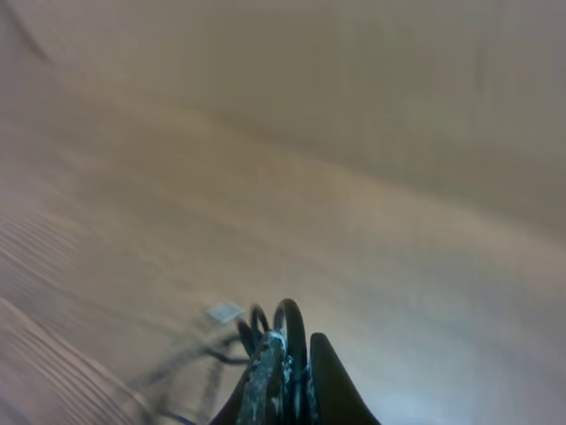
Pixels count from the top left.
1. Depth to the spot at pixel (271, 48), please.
46.4 cm
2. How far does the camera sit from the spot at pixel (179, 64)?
58.1 cm
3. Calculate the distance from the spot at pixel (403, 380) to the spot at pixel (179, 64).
51.9 cm
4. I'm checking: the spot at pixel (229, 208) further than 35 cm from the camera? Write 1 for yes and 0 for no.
1
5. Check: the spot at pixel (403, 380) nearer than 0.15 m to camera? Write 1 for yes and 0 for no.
0
